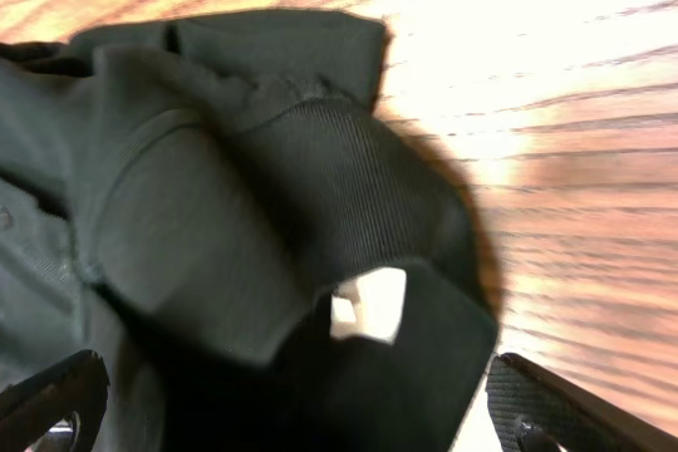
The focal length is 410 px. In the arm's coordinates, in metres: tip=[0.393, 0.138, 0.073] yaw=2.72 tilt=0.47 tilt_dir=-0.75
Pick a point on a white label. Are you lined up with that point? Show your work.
White label: pixel (369, 301)
Spot straight below the gripper: (381, 263)
Error right in the image ≈ -0.003 m
Error up in the image ≈ -0.017 m
Image right, in the arm's axes = (cos(yaw), sin(yaw)) = (cos(2.72), sin(2.72)) = (-0.912, 0.409)
Image up, in the arm's axes = (-sin(yaw), cos(yaw)) = (-0.409, -0.912)
Move = error right · image right + error up · image up = -0.003 · (-0.912, 0.409) + (-0.017) · (-0.409, -0.912) = (0.010, 0.014) m
Goal = tip + move = (0.393, 0.138) + (0.010, 0.014) = (0.403, 0.152) m
Length of the move = √(0.010² + 0.014²) = 0.017 m
Lined up (within 0.02 m)? 0.017 < 0.02, so yes
